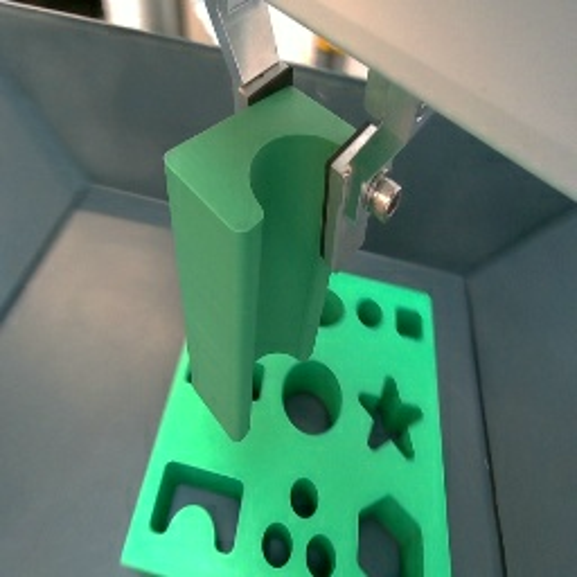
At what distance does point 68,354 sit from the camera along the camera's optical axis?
1.169ft

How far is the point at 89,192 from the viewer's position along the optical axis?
1.536 feet

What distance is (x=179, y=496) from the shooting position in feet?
0.98

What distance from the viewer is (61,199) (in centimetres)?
44.8

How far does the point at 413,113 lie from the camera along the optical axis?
101mm

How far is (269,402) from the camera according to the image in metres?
0.30

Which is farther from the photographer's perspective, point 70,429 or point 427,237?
point 427,237

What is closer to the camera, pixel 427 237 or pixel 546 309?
pixel 546 309

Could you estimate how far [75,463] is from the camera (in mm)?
309

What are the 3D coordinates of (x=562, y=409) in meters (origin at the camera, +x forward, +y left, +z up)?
(0.307, -0.247, -0.080)

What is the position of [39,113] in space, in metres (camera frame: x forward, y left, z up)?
(0.442, 0.308, 0.166)

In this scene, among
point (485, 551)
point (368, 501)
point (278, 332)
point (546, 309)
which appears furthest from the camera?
point (546, 309)

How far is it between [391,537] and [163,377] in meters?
0.24

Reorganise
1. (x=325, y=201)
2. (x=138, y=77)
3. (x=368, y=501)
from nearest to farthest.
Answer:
(x=325, y=201) → (x=368, y=501) → (x=138, y=77)

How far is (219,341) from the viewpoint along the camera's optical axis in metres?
0.14

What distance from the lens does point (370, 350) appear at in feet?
1.08

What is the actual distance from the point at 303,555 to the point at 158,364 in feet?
0.65

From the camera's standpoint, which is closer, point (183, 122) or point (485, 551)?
point (485, 551)

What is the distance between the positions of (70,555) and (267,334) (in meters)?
0.23

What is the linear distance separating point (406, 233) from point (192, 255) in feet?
1.18

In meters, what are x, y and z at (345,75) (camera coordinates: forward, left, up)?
(0.364, -0.066, 0.166)

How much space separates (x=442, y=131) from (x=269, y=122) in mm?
303

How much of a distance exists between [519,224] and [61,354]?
1.664 ft
